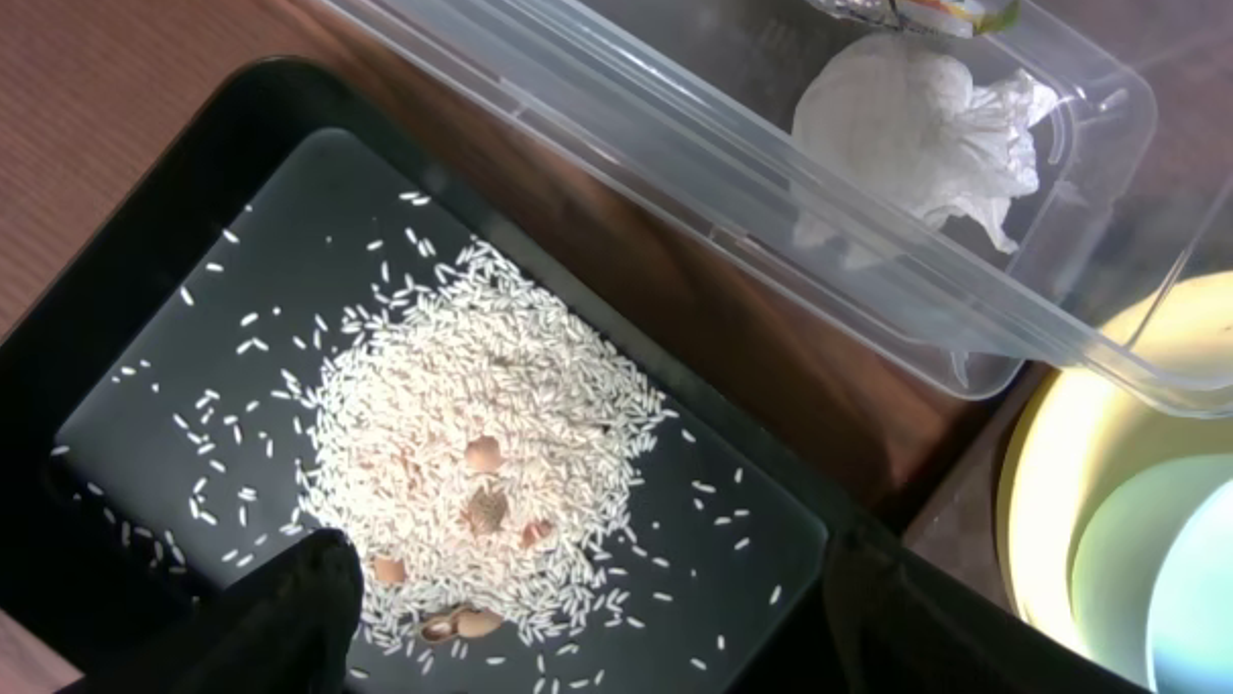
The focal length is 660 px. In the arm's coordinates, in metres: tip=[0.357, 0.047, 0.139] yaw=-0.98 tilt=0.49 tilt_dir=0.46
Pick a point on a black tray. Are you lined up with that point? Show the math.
Black tray: at (289, 153)
Where the gripper would land: (556, 436)
Error right in the picture ≈ -0.097 m
Error up in the picture ≈ 0.101 m
Picture right, in the arm's axes = (cos(yaw), sin(yaw)) = (cos(-0.98), sin(-0.98)) = (0.557, -0.830)
Picture up, in the arm's axes = (-sin(yaw), cos(yaw)) = (0.830, 0.557)
Move = error right × picture right + error up × picture up = -0.097 × (0.557, -0.830) + 0.101 × (0.830, 0.557) = (0.030, 0.137) m
Target = tip + move = (0.357, 0.047) + (0.030, 0.137) = (0.387, 0.184) m
Distance to move = √(0.030² + 0.137²) = 0.140 m
Lined up (within 0.02 m)? 0.140 ≥ 0.02, so no
